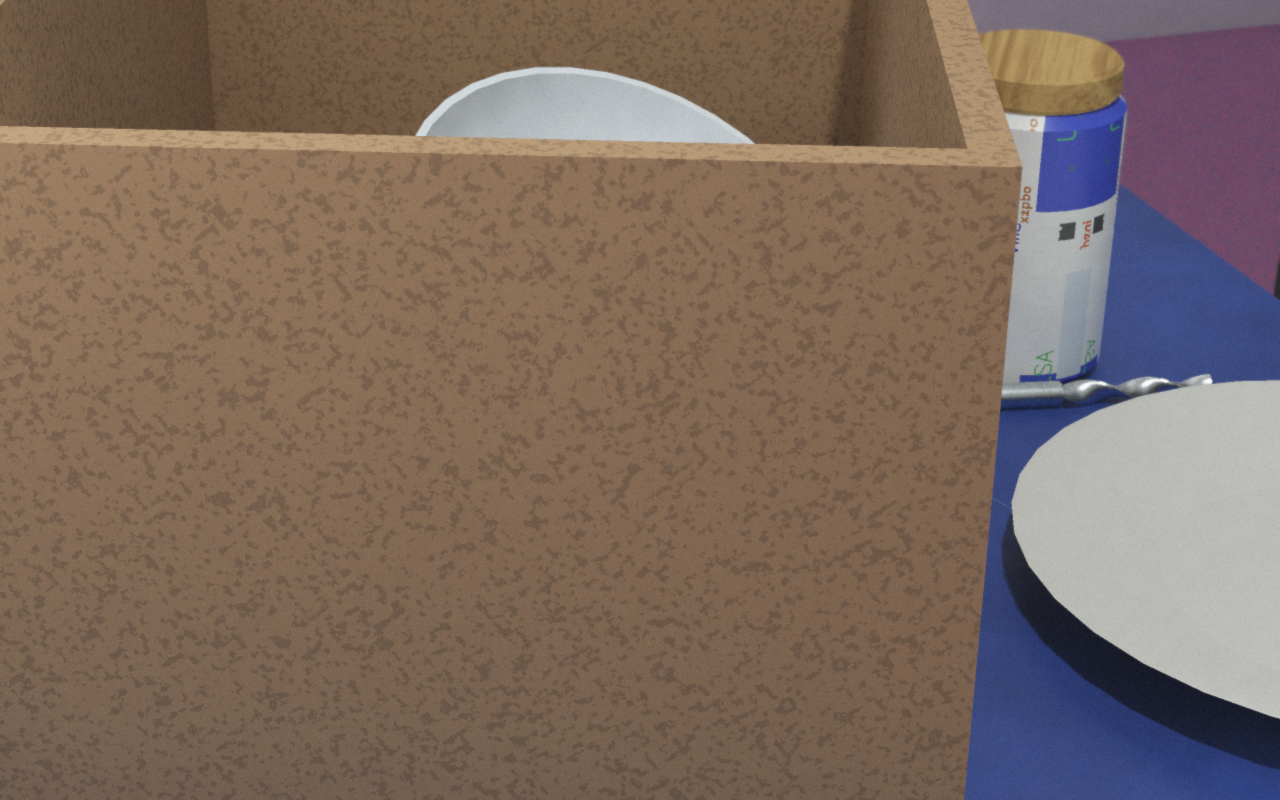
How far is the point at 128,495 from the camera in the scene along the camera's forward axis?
0.61 meters

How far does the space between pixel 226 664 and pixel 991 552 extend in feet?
1.03

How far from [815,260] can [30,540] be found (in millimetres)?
226

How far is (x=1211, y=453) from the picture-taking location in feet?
2.89

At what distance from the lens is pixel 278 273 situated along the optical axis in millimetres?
580

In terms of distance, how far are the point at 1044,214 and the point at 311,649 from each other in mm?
403

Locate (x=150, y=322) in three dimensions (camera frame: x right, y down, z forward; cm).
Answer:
(-12.6, -2.0, 58.8)

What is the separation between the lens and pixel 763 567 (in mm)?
614

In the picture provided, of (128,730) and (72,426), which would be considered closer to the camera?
(72,426)

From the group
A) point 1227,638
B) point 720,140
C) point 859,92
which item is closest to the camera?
point 1227,638

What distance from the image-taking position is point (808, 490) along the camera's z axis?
1.978ft

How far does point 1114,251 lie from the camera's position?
109.0 centimetres

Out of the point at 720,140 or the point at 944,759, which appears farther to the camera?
the point at 720,140

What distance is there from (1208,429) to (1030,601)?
137 millimetres

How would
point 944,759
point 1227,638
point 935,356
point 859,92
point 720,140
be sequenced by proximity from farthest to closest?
1. point 859,92
2. point 720,140
3. point 1227,638
4. point 944,759
5. point 935,356

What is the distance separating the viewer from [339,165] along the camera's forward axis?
1.860ft

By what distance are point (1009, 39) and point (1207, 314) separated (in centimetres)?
17.5

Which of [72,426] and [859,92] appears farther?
[859,92]

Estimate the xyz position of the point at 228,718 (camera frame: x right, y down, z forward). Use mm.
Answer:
(-116, 90, 641)

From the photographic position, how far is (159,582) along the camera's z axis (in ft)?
2.04

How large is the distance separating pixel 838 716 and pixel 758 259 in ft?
0.46

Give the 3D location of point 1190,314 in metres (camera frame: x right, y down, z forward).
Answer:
(0.248, -0.038, 1.024)

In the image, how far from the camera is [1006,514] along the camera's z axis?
33.70 inches
